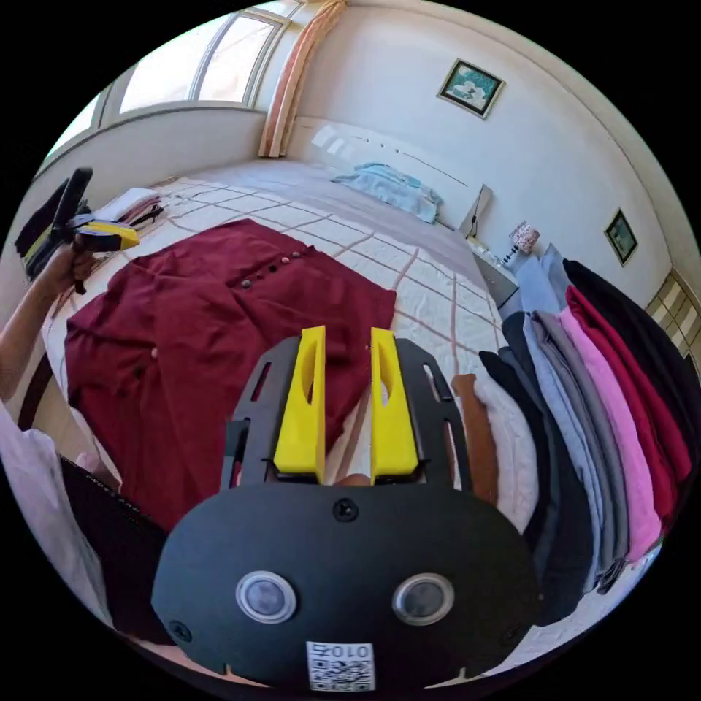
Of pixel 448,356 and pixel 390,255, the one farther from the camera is pixel 390,255.
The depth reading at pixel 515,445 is 19.4 cm.
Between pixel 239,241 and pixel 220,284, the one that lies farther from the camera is pixel 239,241.
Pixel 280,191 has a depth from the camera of 84.6 cm.
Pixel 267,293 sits 38.3 cm from the camera.
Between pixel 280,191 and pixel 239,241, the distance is 69.9 cm.
